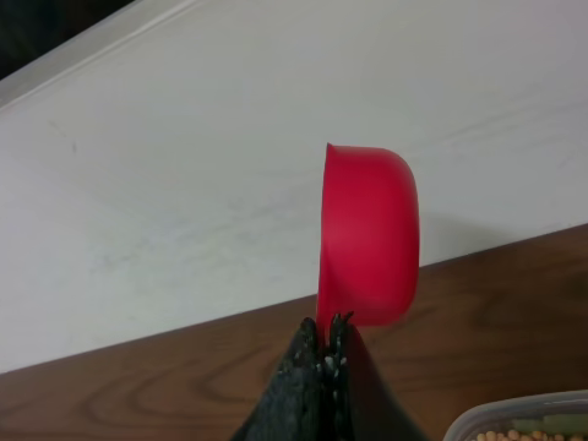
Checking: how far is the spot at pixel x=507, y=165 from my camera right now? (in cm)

It's roughly 39.3 centimeters from the lens.

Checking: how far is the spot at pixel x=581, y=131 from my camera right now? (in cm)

It's roughly 36.3 centimeters from the lens.

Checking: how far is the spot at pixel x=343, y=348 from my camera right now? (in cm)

It's roughly 7.5 centimeters from the lens.

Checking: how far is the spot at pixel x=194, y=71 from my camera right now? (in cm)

It's roughly 38.2 centimeters from the lens.

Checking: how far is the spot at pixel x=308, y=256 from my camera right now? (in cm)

It's roughly 49.5 centimeters from the lens.

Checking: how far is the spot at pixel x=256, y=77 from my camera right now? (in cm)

It's roughly 37.7 centimeters from the lens.

